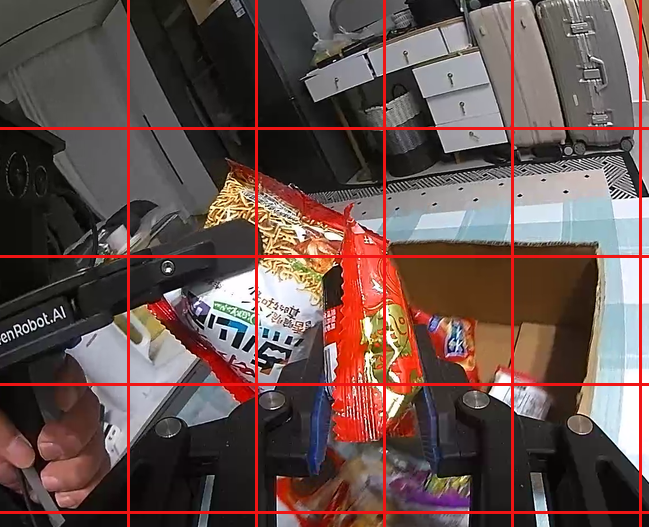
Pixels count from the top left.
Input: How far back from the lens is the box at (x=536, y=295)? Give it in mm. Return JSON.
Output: {"estimate_mm": 277}
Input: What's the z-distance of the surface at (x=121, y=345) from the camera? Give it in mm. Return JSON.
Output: {"estimate_mm": 724}
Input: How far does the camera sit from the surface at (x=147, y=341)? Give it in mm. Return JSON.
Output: {"estimate_mm": 808}
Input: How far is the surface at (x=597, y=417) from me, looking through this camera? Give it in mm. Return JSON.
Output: {"estimate_mm": 199}
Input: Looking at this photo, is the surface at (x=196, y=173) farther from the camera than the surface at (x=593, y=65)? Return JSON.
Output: {"estimate": true}
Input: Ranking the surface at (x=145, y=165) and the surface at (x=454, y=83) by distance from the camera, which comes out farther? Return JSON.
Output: {"estimate": "surface at (x=145, y=165)"}
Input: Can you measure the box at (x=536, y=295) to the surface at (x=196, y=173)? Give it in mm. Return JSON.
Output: {"estimate_mm": 3465}
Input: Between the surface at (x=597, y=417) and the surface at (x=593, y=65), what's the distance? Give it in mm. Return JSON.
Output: {"estimate_mm": 1718}
